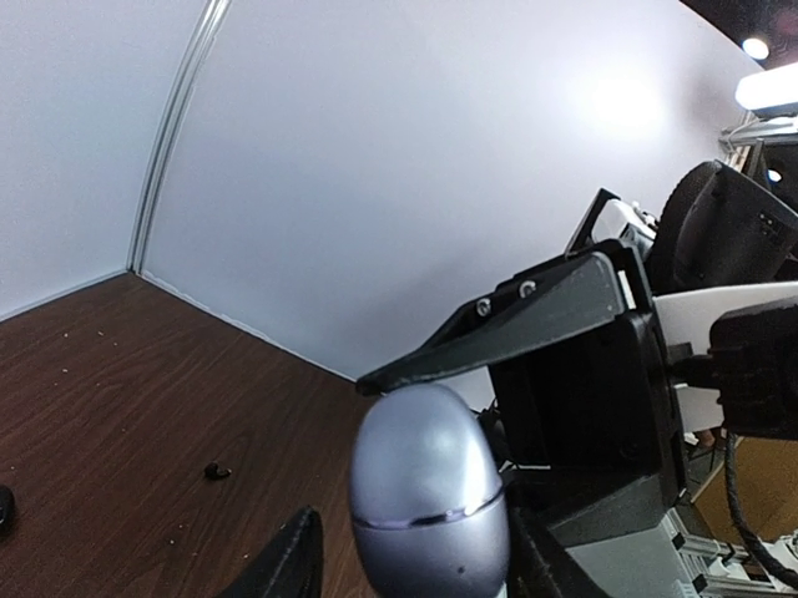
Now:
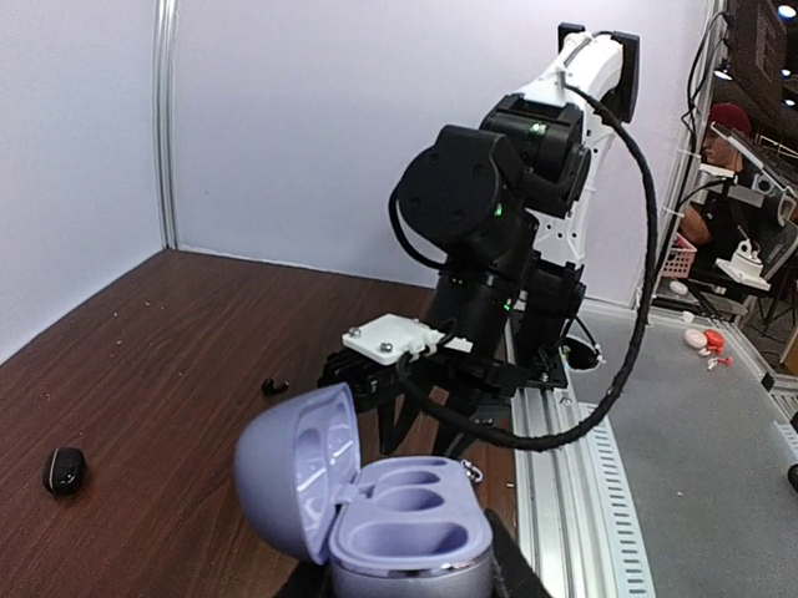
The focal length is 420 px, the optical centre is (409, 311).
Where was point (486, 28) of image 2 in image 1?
[506, 158]
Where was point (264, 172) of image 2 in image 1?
[249, 230]
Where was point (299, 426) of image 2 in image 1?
moved
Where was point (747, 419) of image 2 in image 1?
[653, 575]
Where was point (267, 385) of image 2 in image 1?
[211, 469]
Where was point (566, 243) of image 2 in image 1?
hidden
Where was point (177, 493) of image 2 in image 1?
[109, 565]
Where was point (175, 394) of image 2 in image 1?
[116, 451]
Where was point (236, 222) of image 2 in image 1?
[206, 269]
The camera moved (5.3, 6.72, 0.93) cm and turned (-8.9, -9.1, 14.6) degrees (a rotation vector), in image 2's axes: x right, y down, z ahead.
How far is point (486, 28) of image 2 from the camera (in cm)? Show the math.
In image 1: (506, 158)
Lens distortion: too large to triangulate
Depth ~ 58.2 cm
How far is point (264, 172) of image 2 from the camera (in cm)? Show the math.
In image 1: (249, 230)
Lens distortion: too large to triangulate
Depth ~ 75.4 cm
